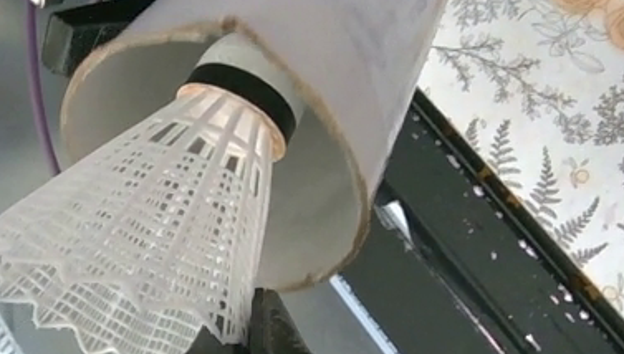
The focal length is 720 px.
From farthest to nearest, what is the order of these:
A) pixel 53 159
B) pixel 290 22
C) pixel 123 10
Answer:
pixel 53 159 → pixel 123 10 → pixel 290 22

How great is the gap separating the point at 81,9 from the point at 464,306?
34.4 centimetres

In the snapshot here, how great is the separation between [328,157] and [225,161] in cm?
3.6

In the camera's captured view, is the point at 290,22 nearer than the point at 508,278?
Yes

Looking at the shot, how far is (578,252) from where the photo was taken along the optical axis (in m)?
0.453

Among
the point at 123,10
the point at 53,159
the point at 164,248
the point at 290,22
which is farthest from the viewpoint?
the point at 53,159

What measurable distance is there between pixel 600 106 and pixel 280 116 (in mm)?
353

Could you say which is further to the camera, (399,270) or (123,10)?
(399,270)

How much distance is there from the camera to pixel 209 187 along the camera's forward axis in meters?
0.127

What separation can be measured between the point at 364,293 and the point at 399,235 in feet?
0.169

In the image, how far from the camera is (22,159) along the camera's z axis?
680 mm

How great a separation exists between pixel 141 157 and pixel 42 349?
25.17 inches

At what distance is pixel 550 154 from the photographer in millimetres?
457

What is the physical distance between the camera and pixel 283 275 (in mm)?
161

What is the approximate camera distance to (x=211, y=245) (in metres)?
0.125

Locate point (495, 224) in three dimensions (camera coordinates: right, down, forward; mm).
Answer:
(118, 31, 475)

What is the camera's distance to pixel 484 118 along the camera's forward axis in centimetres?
47.4

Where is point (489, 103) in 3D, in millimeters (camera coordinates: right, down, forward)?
(113, -47, 472)

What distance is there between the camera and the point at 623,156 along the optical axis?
439 millimetres

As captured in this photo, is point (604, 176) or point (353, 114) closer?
point (353, 114)

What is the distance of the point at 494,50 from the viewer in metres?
0.468

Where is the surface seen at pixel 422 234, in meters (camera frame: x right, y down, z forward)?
(0.075, 0.040, 0.497)

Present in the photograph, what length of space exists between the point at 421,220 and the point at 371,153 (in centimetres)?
36.0
